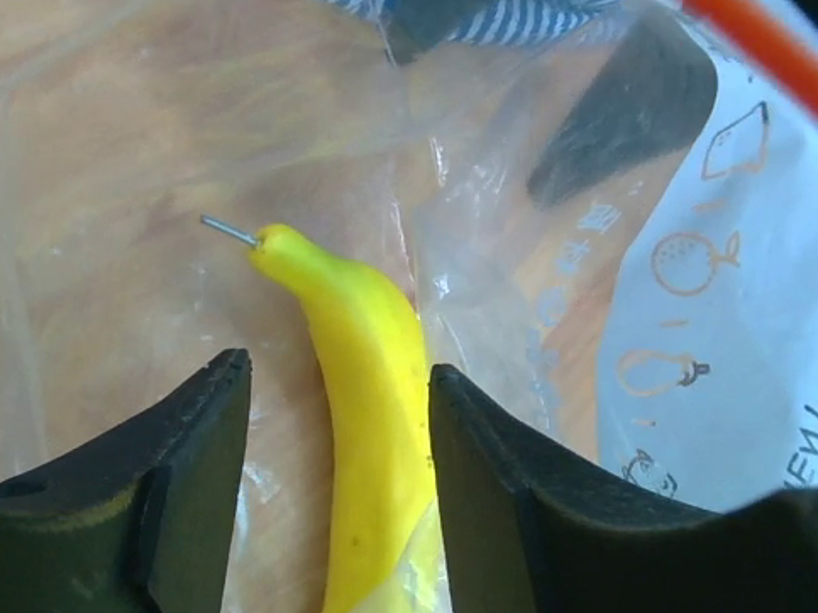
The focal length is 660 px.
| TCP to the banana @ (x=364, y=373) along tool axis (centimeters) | 3.1 |
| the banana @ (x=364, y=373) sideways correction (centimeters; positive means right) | 0.8 |
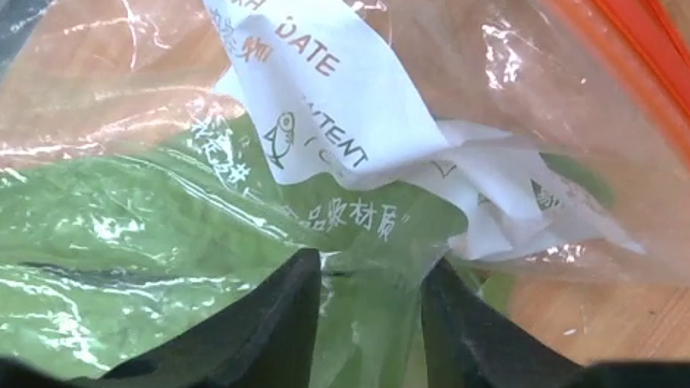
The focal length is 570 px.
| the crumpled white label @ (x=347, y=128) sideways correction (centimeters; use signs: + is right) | -0.2 |
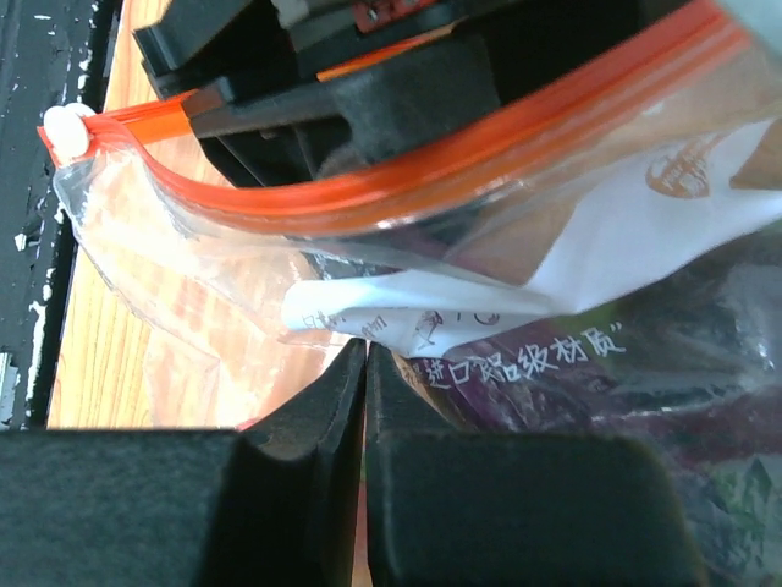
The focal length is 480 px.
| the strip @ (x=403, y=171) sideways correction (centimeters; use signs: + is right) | 0.9 |
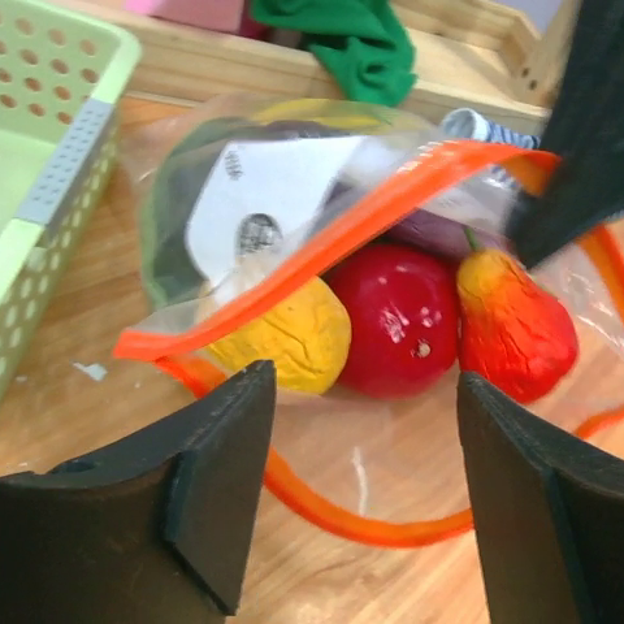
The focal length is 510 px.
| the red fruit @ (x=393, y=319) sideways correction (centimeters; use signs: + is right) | 1.0 |
